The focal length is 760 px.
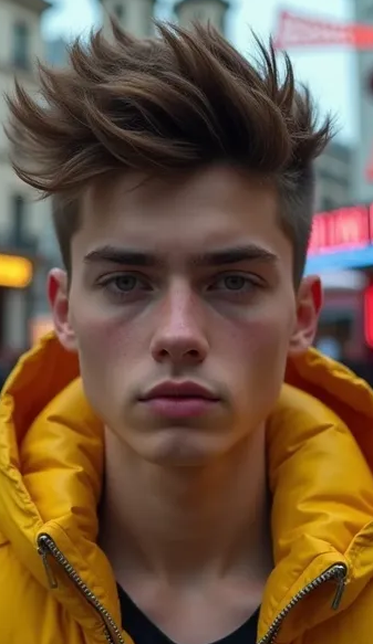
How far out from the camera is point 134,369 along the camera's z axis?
127 centimetres

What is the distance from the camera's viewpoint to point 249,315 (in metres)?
1.30

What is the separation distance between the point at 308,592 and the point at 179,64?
3.00 feet

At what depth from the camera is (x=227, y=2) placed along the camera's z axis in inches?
1571

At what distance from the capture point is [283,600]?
1268 mm

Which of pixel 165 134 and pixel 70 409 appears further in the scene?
pixel 70 409

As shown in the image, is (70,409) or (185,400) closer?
(185,400)

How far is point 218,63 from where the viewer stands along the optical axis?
128 centimetres

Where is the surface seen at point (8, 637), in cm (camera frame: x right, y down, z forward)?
(-31, 54, 130)

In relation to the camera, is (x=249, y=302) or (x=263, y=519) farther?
(x=263, y=519)

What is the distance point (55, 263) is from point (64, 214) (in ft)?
0.67

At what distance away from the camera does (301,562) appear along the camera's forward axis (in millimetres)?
1295

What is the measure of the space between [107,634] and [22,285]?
24412 mm

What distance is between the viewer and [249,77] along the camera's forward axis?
133 cm

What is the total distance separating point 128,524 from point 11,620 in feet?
0.93

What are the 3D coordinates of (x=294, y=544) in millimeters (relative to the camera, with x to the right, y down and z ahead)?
(193, 397, 1348)

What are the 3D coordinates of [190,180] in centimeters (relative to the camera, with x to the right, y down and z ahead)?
(1, -24, 129)

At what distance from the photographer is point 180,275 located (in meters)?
1.27

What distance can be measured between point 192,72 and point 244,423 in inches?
23.7

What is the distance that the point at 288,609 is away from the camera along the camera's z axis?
1248mm

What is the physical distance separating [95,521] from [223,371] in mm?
415
